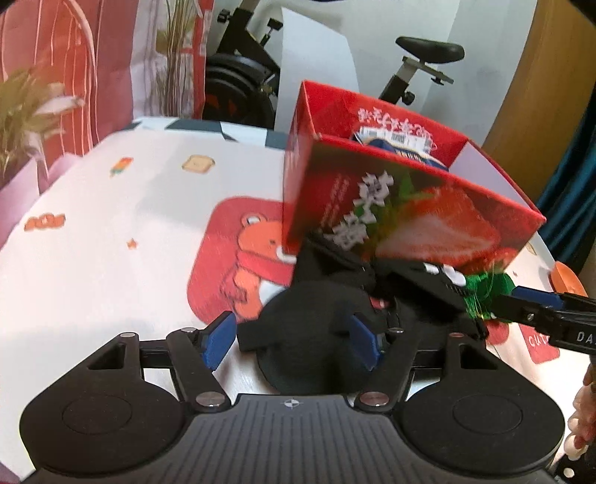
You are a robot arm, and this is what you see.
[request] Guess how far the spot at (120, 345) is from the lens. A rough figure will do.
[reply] Approximately 8 centimeters.
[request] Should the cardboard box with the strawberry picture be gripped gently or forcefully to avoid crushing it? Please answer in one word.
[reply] Gently.
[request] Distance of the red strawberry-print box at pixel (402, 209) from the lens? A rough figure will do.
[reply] Estimated at 23 centimeters.
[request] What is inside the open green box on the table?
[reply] The open box is red, not green.
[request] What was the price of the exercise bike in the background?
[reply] The photo cannot show its price.
